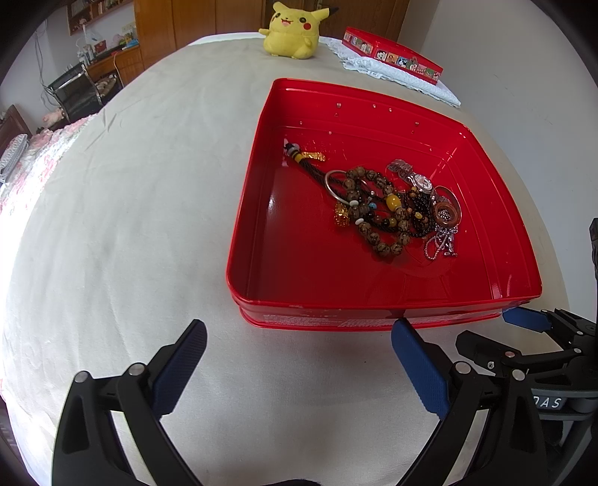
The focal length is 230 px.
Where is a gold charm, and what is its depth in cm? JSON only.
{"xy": [341, 211], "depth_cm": 18.8}
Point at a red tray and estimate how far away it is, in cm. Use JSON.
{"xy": [298, 270], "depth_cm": 16.9}
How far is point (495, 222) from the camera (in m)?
0.18
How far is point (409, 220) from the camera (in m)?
0.20
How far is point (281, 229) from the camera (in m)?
0.18
